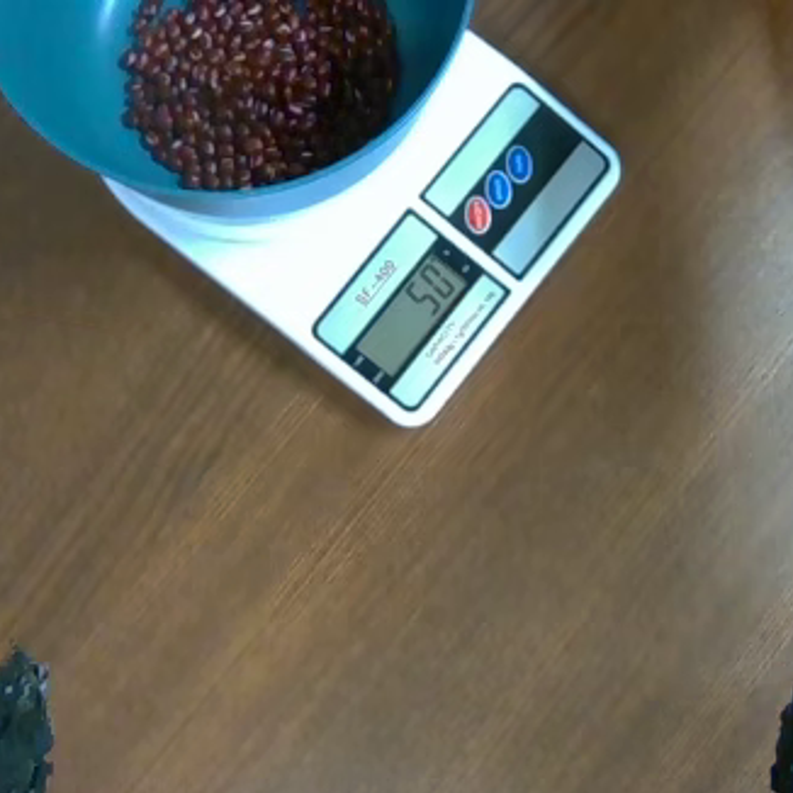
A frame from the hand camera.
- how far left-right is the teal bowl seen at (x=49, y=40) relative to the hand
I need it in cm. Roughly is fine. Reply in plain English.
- To line the gripper up with the teal bowl seen at (x=49, y=40), it needs to move 14 centimeters to the left.
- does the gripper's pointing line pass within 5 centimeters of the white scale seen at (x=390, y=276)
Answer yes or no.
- Yes
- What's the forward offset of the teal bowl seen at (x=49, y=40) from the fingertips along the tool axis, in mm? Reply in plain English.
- Moving straight along its axis, the tool tip reaches the level of the teal bowl seen at (x=49, y=40) after 246 millimeters.
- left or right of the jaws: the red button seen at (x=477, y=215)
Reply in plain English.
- The red button seen at (x=477, y=215) is positioned to the gripper's right.
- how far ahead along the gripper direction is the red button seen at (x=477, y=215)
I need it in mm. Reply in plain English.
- Counting only the direction the gripper points, the red button seen at (x=477, y=215) is ahead of the jaw tips by 272 millimeters.
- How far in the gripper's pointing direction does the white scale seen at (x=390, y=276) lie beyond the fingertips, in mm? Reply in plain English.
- Moving straight along its axis, the tool tip reaches the level of the white scale seen at (x=390, y=276) after 256 millimeters.
